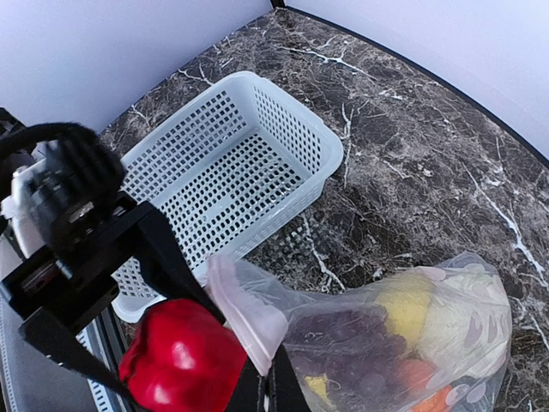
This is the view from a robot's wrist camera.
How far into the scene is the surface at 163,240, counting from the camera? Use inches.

Around 6.5 in.

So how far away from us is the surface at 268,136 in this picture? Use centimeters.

Around 48.6 cm.

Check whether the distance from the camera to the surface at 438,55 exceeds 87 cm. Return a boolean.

False

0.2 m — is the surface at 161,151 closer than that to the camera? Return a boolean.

False

